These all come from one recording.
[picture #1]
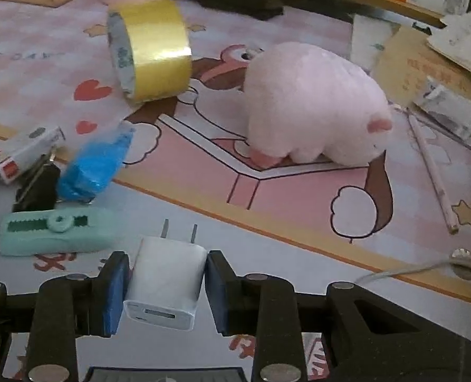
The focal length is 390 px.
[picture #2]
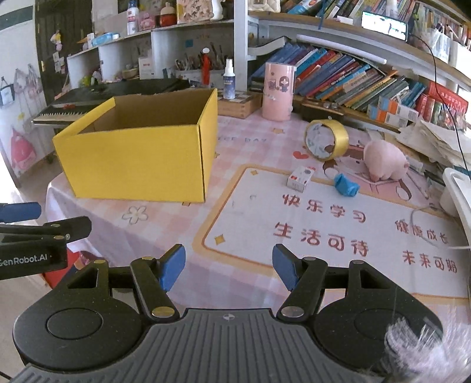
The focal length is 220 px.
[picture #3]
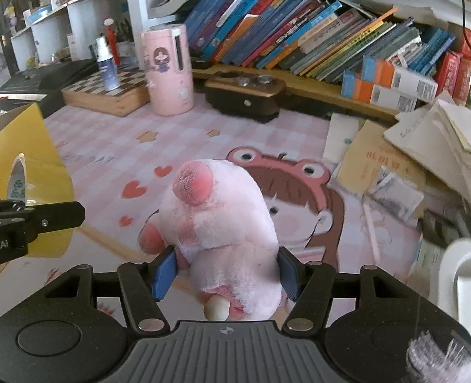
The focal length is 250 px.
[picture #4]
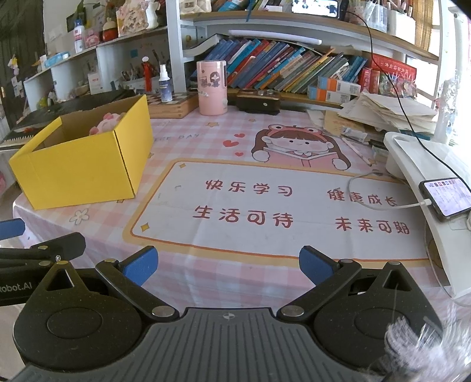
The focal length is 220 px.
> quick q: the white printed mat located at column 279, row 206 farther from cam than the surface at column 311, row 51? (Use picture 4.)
no
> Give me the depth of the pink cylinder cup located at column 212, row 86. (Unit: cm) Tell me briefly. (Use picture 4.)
Roughly 54.9 cm.
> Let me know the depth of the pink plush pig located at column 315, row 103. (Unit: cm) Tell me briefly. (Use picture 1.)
I'd say 23.1 cm.
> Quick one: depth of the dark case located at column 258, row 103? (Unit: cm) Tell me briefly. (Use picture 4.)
59.3 cm.
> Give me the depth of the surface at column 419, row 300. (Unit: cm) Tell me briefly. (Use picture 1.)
Maybe 20.9 cm.
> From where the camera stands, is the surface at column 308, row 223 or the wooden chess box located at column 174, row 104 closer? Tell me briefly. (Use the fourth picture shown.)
The closer one is the surface at column 308, row 223.
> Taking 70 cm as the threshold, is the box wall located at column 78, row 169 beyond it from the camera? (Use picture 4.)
no
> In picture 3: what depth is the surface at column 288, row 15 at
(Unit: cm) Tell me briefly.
Looks like 39.2 cm.
